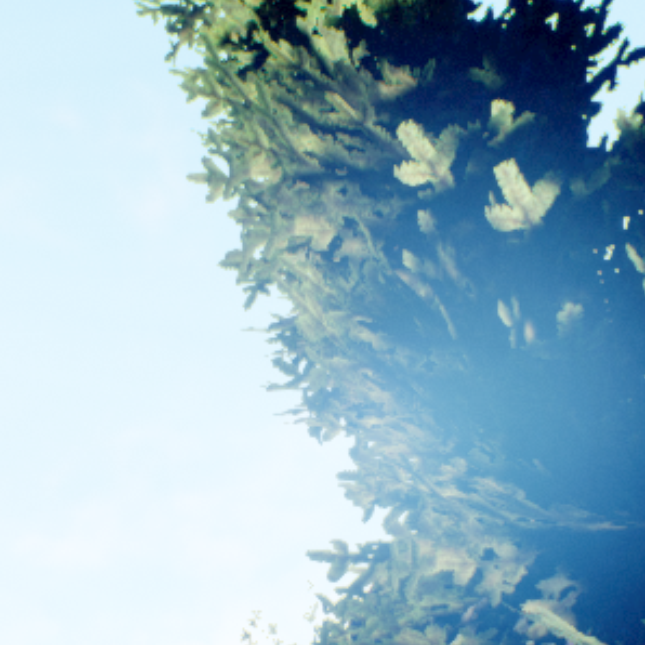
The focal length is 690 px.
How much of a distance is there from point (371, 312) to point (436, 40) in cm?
217

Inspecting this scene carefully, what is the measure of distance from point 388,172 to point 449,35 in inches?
43.9

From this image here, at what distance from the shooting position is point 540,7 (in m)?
6.07

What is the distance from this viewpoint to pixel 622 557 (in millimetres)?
3723

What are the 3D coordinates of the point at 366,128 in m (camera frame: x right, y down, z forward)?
(0.30, -1.22, 4.86)

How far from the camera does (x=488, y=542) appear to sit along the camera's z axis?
12.4 feet

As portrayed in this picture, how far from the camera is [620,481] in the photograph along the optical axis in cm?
382

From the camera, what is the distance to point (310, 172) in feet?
17.4

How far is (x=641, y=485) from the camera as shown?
372 cm

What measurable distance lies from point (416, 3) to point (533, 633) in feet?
15.3

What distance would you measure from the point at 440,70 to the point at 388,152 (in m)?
0.97

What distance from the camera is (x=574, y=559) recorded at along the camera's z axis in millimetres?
3786

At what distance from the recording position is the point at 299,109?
569 centimetres

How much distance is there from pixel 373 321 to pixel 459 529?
198 centimetres

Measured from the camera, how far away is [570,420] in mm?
3819

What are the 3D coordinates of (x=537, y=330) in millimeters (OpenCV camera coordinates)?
(1313, 67, 4282)

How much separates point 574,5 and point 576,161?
2.03 metres

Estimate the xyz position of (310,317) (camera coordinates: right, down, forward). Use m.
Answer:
(-0.07, -0.01, 4.18)

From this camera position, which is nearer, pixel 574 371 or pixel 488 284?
pixel 574 371

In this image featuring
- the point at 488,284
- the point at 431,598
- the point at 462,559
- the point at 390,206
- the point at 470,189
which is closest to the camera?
the point at 462,559

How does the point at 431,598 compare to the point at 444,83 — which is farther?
the point at 444,83

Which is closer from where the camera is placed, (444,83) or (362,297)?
(362,297)

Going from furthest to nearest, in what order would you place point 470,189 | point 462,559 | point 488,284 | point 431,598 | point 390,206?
point 390,206, point 488,284, point 470,189, point 431,598, point 462,559
